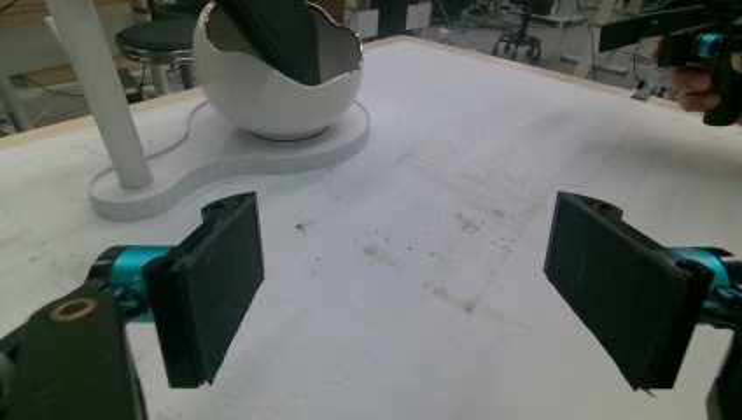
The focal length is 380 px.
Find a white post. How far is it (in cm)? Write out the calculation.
Position in the image: (97, 86)
Edges: (86, 96), (120, 84)
Apparent span = √((120 - 86)² + (96 - 84)²) = 36 px
Physical span ≈ 2.0 cm
Distance from the camera = focal length · physical span / apparent span = 380 · 2.0 / 36 = 21.1 cm
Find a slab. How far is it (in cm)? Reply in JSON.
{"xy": [279, 34], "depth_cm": 26.1}
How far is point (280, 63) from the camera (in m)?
0.258
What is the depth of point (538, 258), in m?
0.245
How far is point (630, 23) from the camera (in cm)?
33.3
